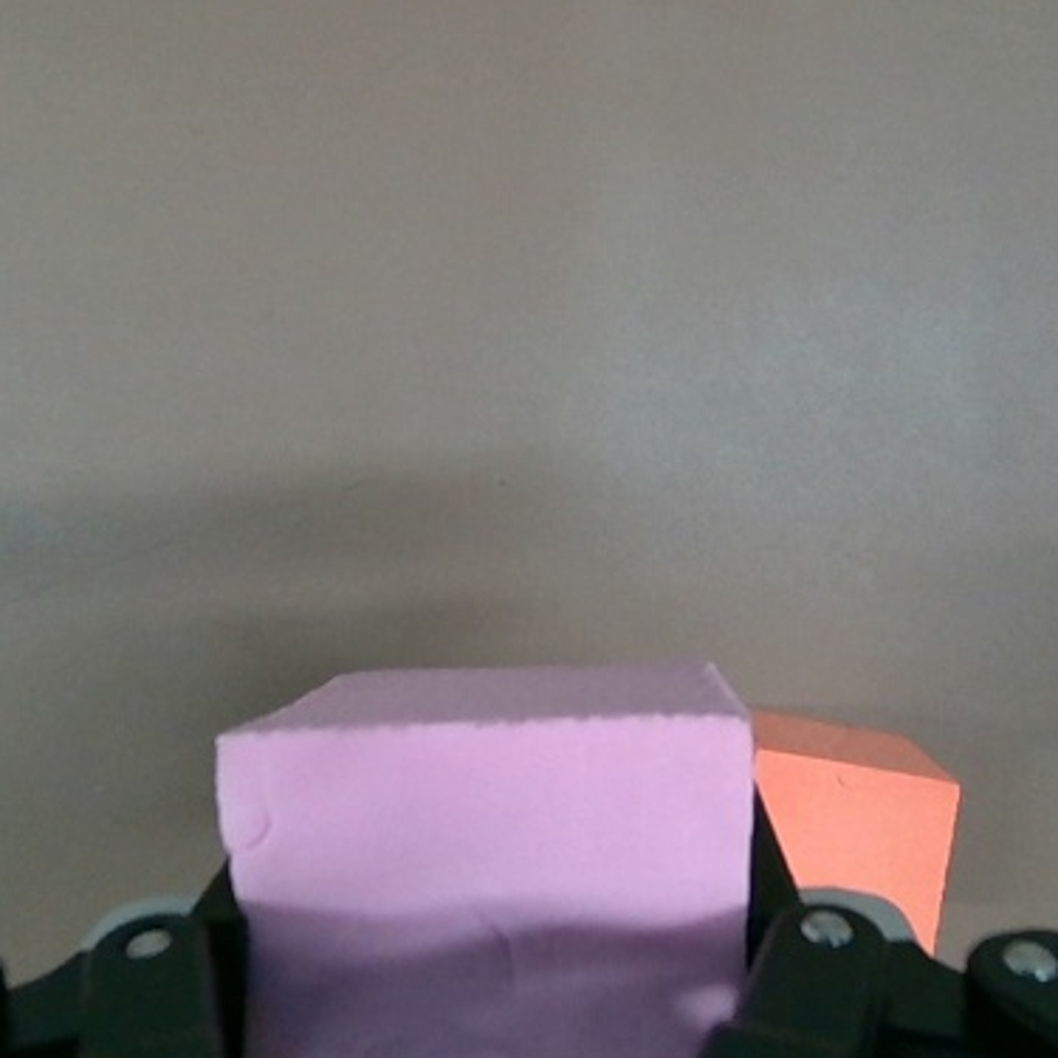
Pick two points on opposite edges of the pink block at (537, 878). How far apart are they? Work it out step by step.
Physical span ≈ 5.9 cm
Edges: (232, 878), (746, 878)
Span in pixels = 746 − 232 = 514 px
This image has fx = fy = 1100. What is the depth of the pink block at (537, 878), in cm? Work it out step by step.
Distance = focal length × physical span ÷ span in pixels = 1100 × 5.9 ÷ 514 = 12.6 cm
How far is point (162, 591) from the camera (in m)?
0.38
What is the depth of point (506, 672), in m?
0.16
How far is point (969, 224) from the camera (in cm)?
38.7
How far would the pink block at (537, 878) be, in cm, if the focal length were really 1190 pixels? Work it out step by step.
Distance = focal length × physical span ÷ span in pixels = 1190 × 5.9 ÷ 514 = 13.7 cm
